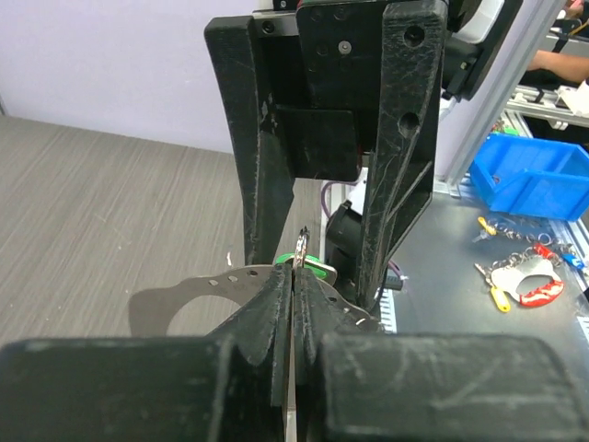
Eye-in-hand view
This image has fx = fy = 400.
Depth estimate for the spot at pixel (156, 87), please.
80.1 centimetres
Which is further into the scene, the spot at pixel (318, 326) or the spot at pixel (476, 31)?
The spot at pixel (476, 31)
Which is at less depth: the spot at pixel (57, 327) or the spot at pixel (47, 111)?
The spot at pixel (57, 327)
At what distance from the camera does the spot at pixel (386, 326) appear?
62.3 centimetres
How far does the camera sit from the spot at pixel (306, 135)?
21.0 centimetres
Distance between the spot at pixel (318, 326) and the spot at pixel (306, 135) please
14.1 centimetres
